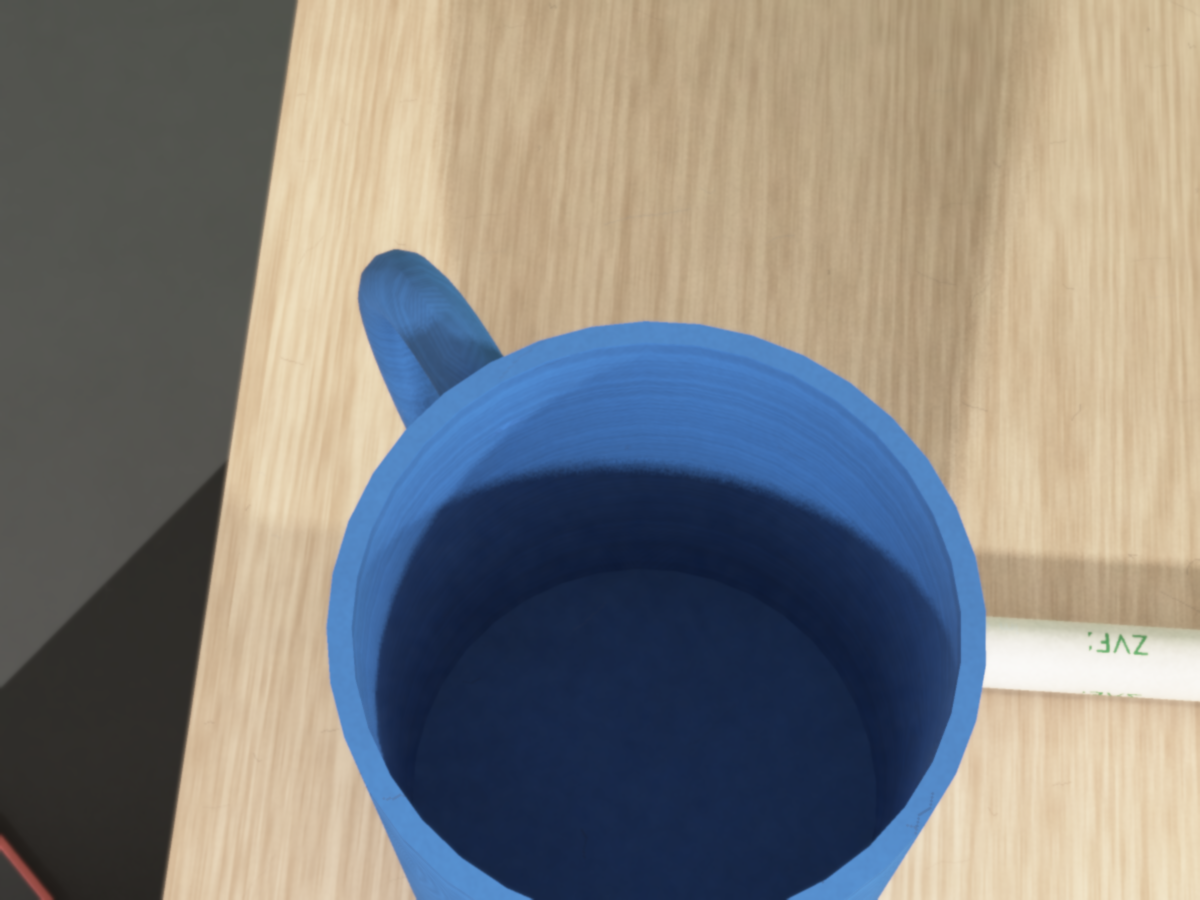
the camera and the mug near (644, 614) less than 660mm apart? Yes.
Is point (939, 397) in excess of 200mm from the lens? Yes.
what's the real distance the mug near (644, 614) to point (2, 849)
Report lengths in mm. Estimated: 303mm.
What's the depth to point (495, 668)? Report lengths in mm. The depth is 345mm.
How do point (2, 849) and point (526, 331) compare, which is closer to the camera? Looks like point (526, 331).
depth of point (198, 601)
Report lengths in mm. About 621mm.
